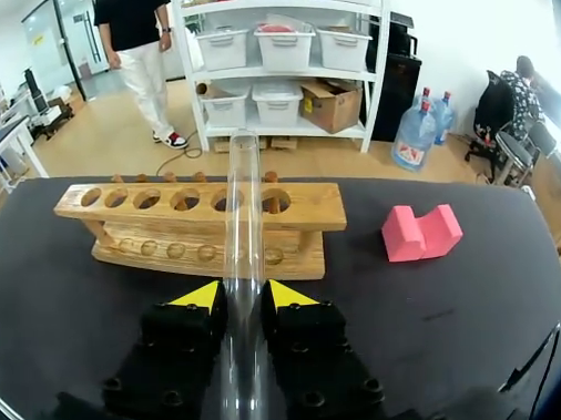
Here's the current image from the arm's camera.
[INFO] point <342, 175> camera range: 1.413 m.
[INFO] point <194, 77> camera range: 1.146 m.
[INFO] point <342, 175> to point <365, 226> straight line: 1.227 m.
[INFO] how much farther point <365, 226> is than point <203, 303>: 0.151 m.
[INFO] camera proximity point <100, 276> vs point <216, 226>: Point <216, 226>.
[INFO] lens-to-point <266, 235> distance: 0.213 m.
